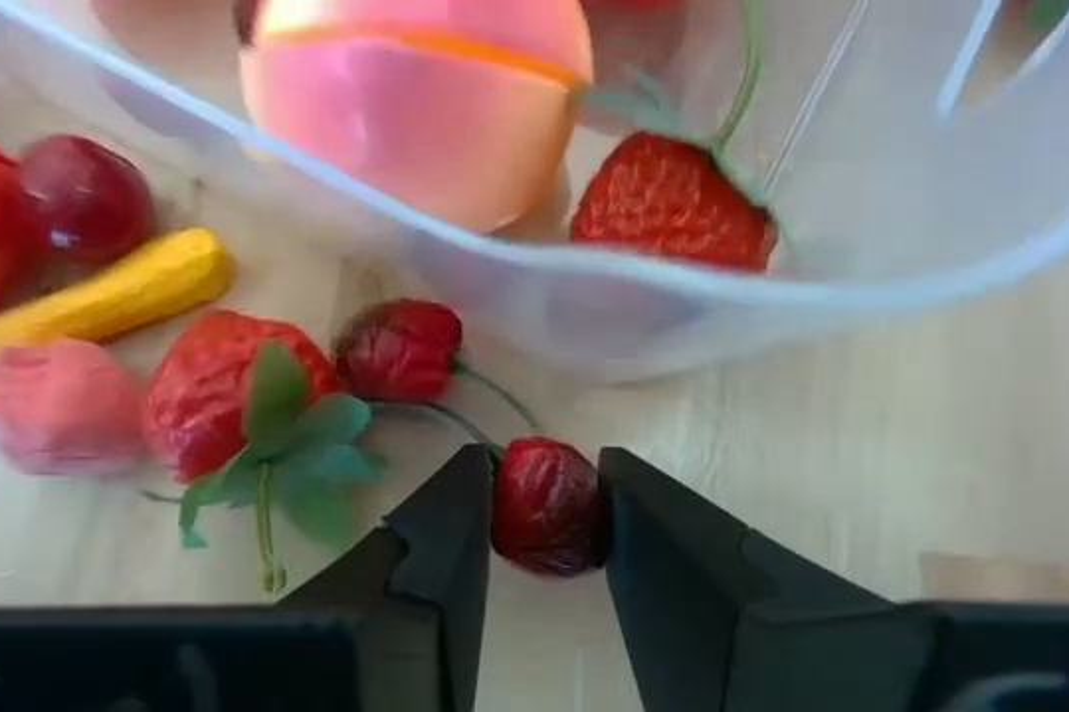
<question>Going by the photo, to move the stem at pixel x=464, y=368 to where the tupperware at pixel x=935, y=188 is, would you go right or left?</question>
<answer>right</answer>
<question>Versus the stem at pixel x=464, y=368, is the big strawberry at pixel x=194, y=394 further right or further left in the image?</question>
<answer>left</answer>
<question>Taking the cherry at pixel x=86, y=184 as reference, does the stem at pixel x=464, y=368 lie to the right or left of it in the picture?</question>
<answer>right</answer>
<question>Against the stem at pixel x=464, y=368, is the cherry at pixel x=86, y=184 down or up in the picture?</question>
<answer>up</answer>
<question>Does the cherry at pixel x=86, y=184 exceed the width that fits between gripper fingers opened to 4cm? (Y/N)</question>
<answer>N.</answer>
<question>Is the tupperware at pixel x=935, y=188 down or up from the big strawberry at pixel x=194, y=394, going by the image?</question>
<answer>up</answer>
